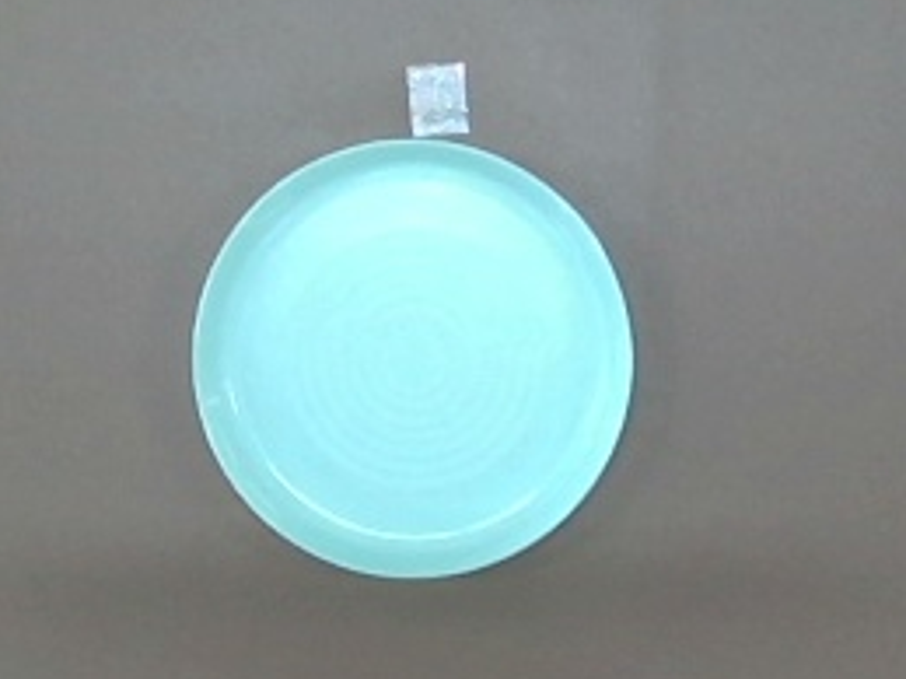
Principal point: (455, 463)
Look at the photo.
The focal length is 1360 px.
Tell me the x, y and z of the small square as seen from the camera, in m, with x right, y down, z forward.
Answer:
(-0.010, -0.162, 0.576)
